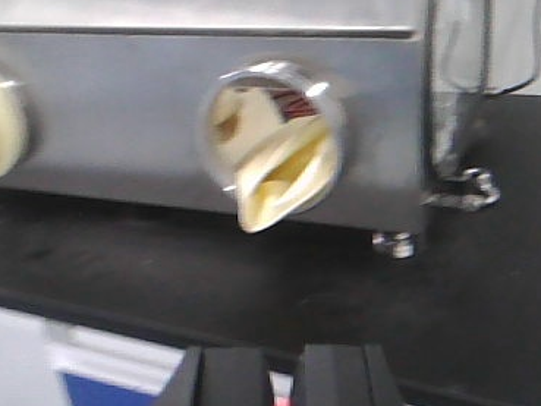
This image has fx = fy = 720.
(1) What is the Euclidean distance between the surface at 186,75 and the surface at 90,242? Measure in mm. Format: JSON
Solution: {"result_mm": 227}
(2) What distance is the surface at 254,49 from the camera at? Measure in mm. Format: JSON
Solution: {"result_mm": 659}
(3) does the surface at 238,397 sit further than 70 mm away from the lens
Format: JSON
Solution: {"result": true}
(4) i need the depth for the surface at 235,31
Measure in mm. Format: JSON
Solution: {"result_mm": 650}
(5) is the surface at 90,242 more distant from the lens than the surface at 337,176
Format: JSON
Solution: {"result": true}
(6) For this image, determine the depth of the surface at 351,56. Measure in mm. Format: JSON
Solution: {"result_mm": 633}
